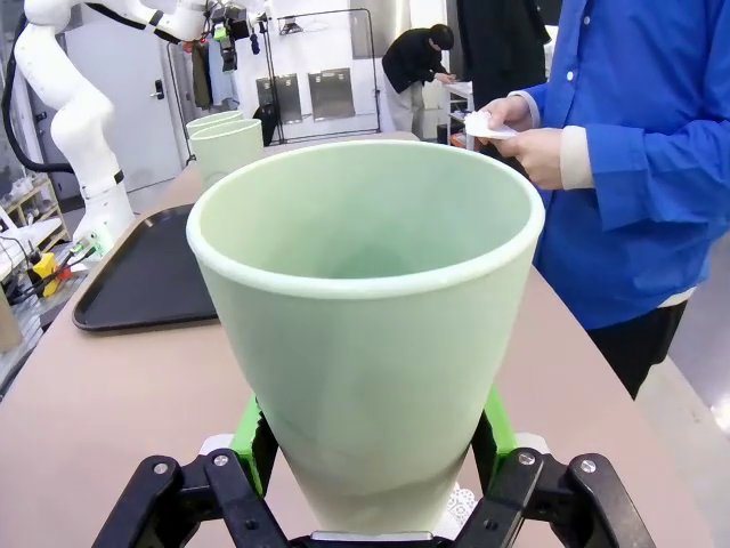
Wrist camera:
What is the direct line distance between point [695, 375] and point [618, 121]? Give it in metres. Tell me briefly.
Answer: In the real scene, point [695, 375] and point [618, 121] are separated by 1.48m, point to point.
I want the one farther from the camera, point [695, 375] or point [142, 61]. Tell me briefly.
Answer: Seen from the camera, of point [695, 375] and point [142, 61] the further one is point [142, 61].
Pick the nearer of point [545, 407] and point [105, 72]. Tell me briefly.
Answer: Depth-wise, of point [545, 407] and point [105, 72], the nearer is point [545, 407].
From where the camera is, is point [267, 94] the more distant one compared to point [618, 121]? Yes or no?
Answer: yes
